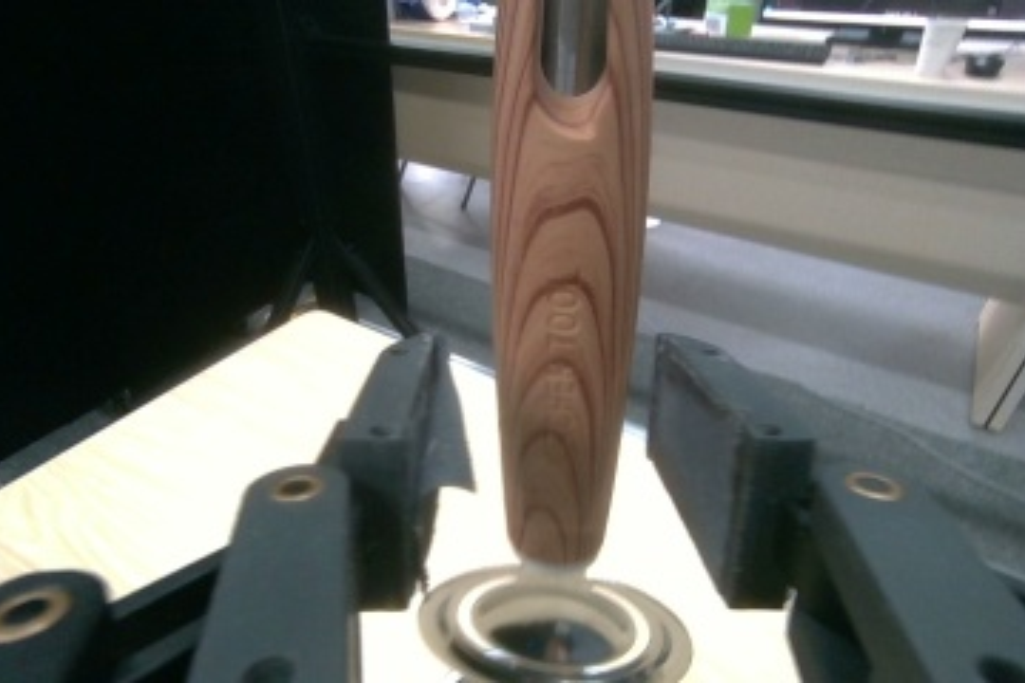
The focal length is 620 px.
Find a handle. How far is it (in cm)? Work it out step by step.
Location: (570, 138)
Edges: (493, 283), (636, 283)
Apparent span = 636 − 493 = 143 px
True span ≈ 2.1 cm
Depth = focal length × true span ÷ apparent span = 620 × 2.1 ÷ 143 = 9.1 cm
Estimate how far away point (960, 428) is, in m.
1.381
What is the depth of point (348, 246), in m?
1.596
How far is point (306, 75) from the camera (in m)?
1.308
